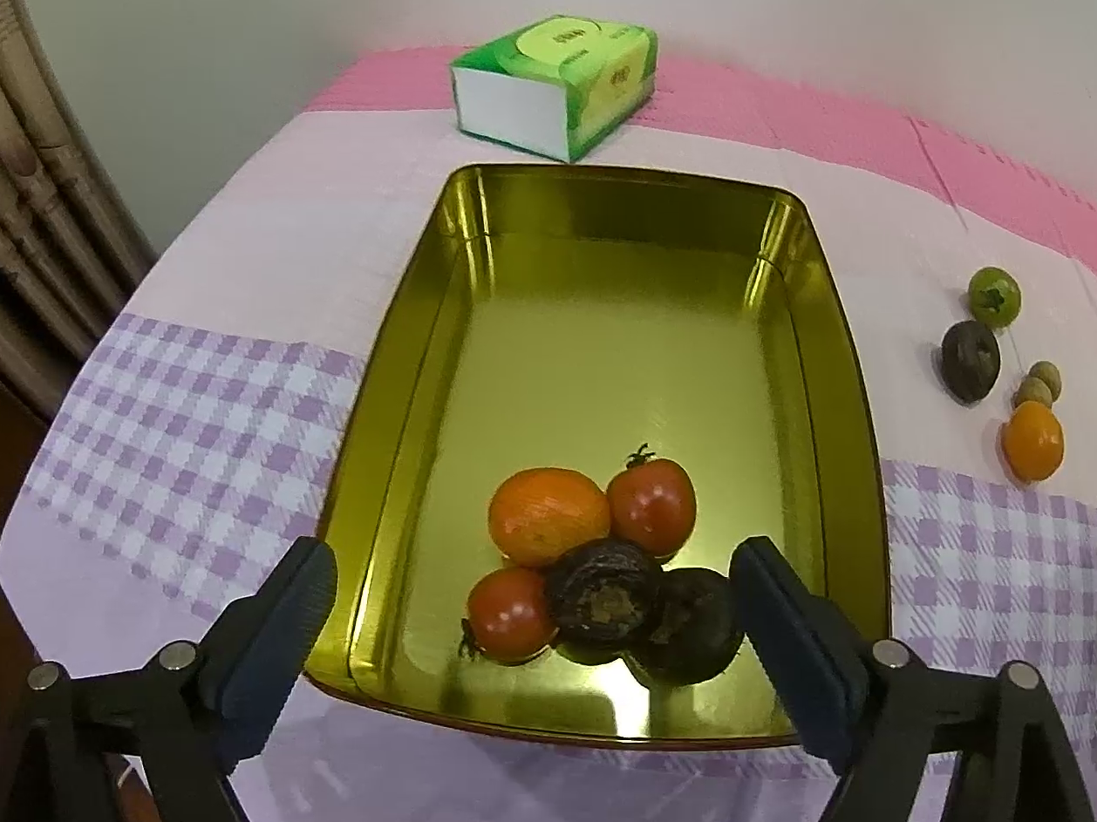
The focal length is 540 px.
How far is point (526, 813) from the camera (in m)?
0.14
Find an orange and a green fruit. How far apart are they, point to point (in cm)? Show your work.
Orange: at (543, 512), depth ≈ 16.3 cm
Green fruit: at (970, 363), depth ≈ 20.1 cm
Gap in the image plane ≈ 22.0 cm
Depth gap = 20.1 - 16.3 = 3.8 cm
Total distance = sqrt(gap in the image plane^2 + depth gap^2) = sqrt(22.0^2 + 3.8^2) = 22.3 cm
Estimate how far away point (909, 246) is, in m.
0.28
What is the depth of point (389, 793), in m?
0.14
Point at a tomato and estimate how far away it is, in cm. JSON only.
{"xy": [650, 496], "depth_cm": 17.3}
